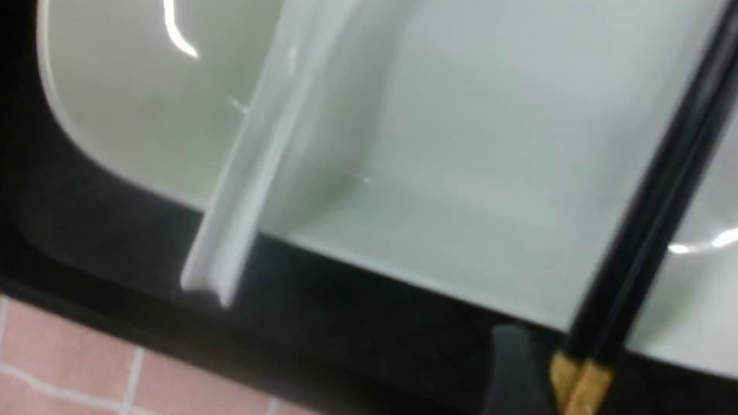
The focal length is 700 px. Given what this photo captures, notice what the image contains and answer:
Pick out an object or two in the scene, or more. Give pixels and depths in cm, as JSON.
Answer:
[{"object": "chopsticks", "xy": [673, 160], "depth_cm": 17.7}]

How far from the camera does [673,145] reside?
177 millimetres

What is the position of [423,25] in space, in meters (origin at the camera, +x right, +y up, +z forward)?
(0.015, 0.048, 0.185)

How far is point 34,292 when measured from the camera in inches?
8.81

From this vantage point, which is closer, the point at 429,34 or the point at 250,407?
the point at 429,34

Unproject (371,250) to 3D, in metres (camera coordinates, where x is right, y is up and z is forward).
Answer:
(0.001, -0.012, 0.189)

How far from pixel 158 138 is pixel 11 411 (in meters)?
0.123

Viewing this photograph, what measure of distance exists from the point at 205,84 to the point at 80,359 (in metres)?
0.108

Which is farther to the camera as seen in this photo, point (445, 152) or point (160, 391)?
point (160, 391)

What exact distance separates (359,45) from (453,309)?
0.083 m

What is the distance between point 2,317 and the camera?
0.238 metres

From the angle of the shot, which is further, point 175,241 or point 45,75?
point 175,241

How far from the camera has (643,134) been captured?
0.595ft

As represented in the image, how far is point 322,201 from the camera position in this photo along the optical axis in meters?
0.191

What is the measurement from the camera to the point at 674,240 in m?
0.184

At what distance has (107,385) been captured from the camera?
0.240 m

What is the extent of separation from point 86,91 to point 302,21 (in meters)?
0.059

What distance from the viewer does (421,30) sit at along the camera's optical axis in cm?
18.5
